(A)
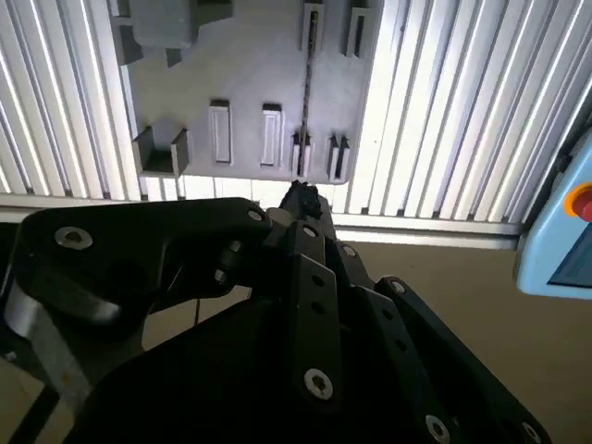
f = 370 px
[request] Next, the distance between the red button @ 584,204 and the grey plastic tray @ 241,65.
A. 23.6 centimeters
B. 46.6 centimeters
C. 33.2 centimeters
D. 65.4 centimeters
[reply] C. 33.2 centimeters
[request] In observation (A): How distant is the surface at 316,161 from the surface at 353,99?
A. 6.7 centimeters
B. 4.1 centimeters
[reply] A. 6.7 centimeters
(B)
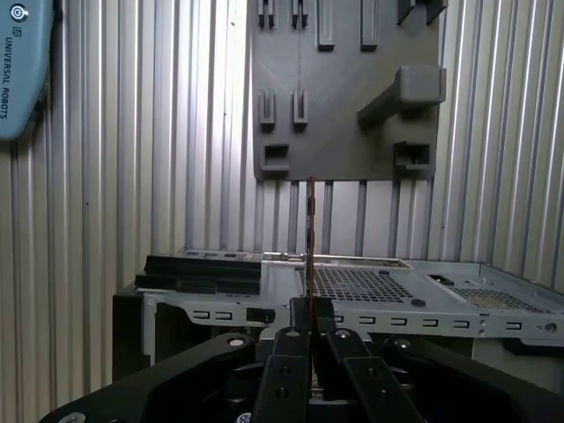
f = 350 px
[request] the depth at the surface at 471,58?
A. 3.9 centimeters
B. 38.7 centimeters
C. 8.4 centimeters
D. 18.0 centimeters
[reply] B. 38.7 centimeters
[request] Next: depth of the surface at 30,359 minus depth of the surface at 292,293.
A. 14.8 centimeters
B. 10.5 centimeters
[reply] A. 14.8 centimeters
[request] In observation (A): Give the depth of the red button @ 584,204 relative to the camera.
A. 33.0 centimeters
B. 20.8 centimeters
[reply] A. 33.0 centimeters
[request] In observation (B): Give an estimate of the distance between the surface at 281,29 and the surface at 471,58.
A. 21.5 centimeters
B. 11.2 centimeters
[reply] A. 21.5 centimeters
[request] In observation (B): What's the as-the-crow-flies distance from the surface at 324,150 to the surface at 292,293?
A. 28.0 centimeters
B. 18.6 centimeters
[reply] B. 18.6 centimeters
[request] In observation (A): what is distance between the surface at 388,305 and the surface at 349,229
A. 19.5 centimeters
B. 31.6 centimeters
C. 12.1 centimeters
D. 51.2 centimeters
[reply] B. 31.6 centimeters
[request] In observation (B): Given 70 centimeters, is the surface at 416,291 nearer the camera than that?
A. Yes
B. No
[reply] A. Yes
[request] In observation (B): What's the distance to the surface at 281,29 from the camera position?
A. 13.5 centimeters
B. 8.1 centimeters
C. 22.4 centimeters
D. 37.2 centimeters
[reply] D. 37.2 centimeters
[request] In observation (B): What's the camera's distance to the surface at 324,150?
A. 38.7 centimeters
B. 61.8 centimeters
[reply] A. 38.7 centimeters
